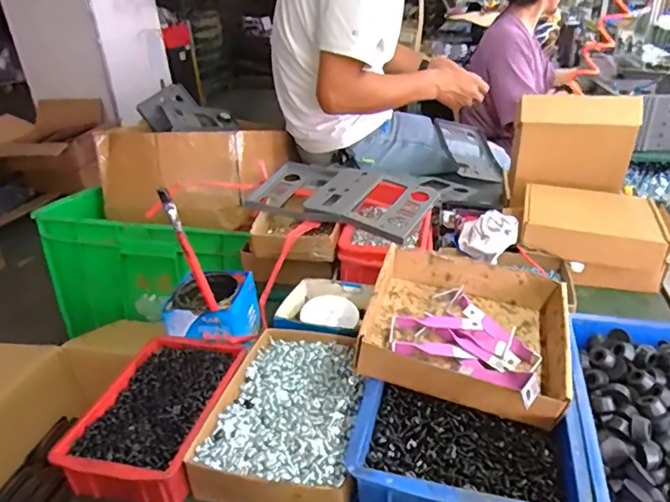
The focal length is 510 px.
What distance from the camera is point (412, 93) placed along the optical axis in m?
1.11

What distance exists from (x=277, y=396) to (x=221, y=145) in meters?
0.66

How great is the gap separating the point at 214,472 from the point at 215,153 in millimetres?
755

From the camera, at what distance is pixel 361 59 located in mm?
1007

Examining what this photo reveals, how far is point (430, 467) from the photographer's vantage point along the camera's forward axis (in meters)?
0.49

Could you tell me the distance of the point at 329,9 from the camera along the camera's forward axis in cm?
98.5

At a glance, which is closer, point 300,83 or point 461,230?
point 461,230

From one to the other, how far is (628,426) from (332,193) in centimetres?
55.7

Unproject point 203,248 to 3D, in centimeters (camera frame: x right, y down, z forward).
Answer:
(-26.4, -0.7, 106.1)

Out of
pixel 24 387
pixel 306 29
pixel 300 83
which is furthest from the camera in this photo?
pixel 300 83

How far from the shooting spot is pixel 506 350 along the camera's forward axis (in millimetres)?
560

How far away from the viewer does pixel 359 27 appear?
0.98 m

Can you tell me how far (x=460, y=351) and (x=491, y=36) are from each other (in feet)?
4.72

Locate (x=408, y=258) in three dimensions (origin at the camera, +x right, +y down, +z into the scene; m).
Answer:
(0.096, 0.009, 0.651)

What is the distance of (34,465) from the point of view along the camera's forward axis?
882 millimetres

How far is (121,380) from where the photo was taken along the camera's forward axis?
0.62 m

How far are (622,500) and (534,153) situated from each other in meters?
0.67

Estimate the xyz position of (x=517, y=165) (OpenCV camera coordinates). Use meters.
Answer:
(0.357, -0.167, 0.968)

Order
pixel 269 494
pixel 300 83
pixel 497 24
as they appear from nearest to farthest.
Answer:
pixel 269 494 → pixel 300 83 → pixel 497 24

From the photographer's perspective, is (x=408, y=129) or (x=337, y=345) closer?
(x=337, y=345)

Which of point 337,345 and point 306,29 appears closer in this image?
point 337,345

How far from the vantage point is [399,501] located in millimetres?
462

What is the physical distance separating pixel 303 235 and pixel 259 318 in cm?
14.3
